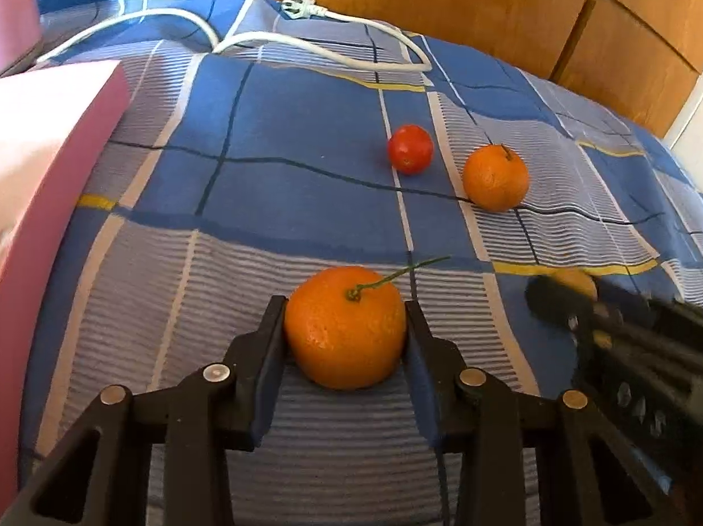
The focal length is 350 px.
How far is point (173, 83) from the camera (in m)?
0.193
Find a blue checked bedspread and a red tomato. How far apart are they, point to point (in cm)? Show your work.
Blue checked bedspread: at (289, 173), depth ≈ 17.1 cm
Red tomato: at (410, 148), depth ≈ 18.3 cm
Difference across the image ≈ 6.4 cm
Depth difference = 18.3 - 17.1 = 1.2 cm
Straight-line distance = sqrt(difference across the image^2 + depth difference^2) = sqrt(6.4^2 + 1.2^2) = 6.5 cm
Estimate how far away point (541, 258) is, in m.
0.171
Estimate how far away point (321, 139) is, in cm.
19.2
